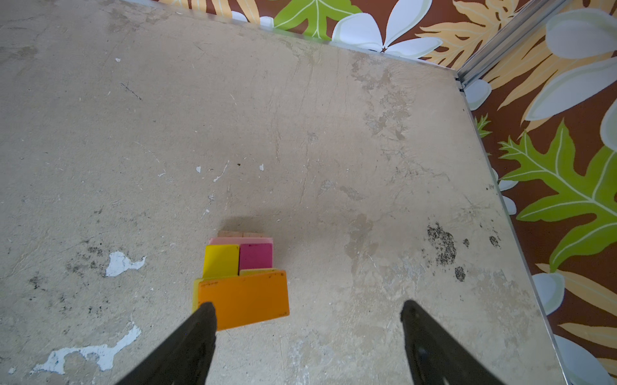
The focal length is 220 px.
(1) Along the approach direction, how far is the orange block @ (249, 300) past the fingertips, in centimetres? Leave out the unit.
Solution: 4.0
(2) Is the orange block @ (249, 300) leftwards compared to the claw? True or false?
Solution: true
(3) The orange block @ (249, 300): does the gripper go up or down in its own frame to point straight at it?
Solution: down
